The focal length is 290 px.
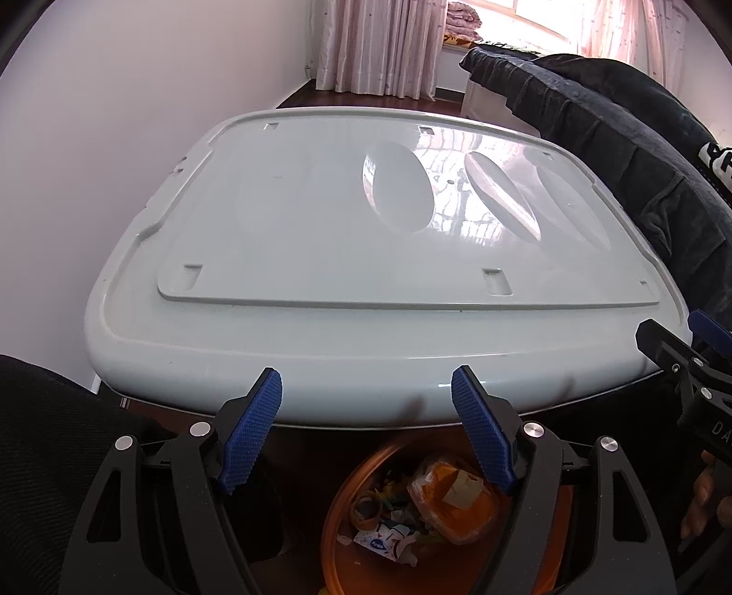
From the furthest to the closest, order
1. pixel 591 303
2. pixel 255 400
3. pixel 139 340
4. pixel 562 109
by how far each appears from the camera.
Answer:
pixel 562 109
pixel 591 303
pixel 139 340
pixel 255 400

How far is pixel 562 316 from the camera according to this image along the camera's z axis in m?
0.184

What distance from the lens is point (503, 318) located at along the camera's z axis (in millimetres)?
181

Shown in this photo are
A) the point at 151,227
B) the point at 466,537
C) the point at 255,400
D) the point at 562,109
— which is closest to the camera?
the point at 255,400

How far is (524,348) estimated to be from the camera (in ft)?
0.544

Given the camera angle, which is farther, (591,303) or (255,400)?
(591,303)

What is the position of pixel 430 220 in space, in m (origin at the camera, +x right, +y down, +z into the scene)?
(0.056, -0.067, 0.238)

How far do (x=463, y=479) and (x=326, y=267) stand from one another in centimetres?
27.3

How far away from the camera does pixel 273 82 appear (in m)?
1.050

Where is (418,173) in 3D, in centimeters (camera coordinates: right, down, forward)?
(5.6, -13.4, 28.7)

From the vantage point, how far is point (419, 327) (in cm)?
17.3

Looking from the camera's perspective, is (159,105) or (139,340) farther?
(159,105)

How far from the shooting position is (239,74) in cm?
73.5

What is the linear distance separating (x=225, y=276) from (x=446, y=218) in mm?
187

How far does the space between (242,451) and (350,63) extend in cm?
211.1

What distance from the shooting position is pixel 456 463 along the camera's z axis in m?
0.305

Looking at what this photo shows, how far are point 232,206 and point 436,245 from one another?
0.184 metres

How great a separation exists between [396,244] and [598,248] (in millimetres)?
241

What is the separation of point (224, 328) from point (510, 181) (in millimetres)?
338

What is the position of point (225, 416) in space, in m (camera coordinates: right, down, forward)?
(-0.044, 0.037, 0.078)

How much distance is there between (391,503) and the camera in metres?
0.320

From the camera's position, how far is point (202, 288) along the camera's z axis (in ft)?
0.581
